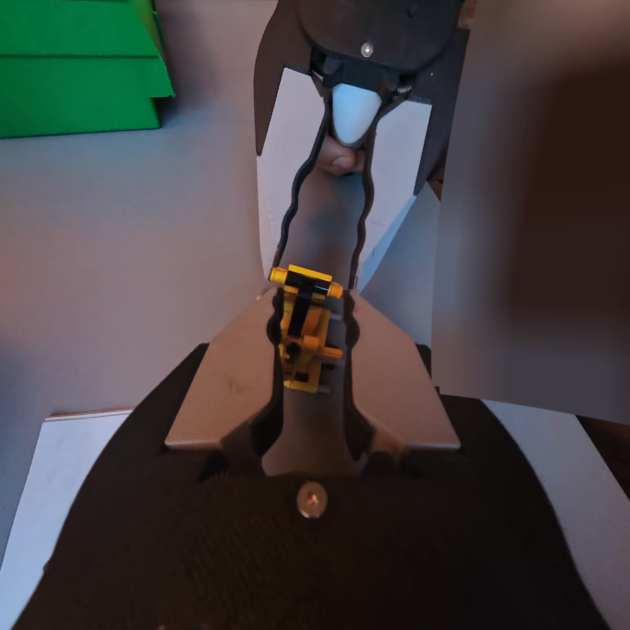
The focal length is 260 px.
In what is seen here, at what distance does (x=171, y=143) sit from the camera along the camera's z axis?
0.22 meters

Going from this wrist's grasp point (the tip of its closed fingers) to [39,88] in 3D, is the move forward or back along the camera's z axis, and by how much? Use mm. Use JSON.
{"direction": "forward", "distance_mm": 21}

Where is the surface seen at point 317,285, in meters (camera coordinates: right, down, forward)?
(0.002, -0.016, 0.143)

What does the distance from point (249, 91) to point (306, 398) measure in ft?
0.95

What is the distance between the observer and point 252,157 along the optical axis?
22.6 cm

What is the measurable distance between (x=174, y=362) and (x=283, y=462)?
0.281ft

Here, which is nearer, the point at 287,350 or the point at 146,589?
the point at 146,589

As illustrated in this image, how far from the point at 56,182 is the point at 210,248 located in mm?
119

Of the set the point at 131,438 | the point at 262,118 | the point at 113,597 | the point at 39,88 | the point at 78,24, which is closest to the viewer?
the point at 113,597

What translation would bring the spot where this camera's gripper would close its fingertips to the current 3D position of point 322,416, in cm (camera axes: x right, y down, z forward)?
(0.4, 7.6, 0.5)

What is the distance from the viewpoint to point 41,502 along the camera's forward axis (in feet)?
0.41

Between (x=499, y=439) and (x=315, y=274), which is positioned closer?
(x=499, y=439)

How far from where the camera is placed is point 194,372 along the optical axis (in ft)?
0.27

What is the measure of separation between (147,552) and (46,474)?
139 mm

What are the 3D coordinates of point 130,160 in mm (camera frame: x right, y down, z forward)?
(-143, -119, 205)

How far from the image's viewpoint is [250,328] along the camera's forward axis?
101mm

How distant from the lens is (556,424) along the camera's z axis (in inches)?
6.98

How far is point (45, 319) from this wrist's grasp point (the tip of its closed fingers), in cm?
15.8

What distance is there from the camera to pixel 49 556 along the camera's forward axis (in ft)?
0.39

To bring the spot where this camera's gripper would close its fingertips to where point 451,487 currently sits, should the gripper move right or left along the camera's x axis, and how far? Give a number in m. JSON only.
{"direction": "right", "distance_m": 0.029}

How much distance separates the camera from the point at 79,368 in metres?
0.15

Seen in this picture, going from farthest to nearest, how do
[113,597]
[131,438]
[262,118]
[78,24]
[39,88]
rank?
1. [39,88]
2. [78,24]
3. [262,118]
4. [131,438]
5. [113,597]

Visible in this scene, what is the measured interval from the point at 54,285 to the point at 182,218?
88mm

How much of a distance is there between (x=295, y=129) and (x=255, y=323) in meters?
0.10

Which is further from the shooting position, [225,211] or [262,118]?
[225,211]

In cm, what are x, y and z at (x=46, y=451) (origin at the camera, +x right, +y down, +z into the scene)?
(-13.3, 6.8, 13.1)

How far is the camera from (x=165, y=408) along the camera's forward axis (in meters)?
0.07
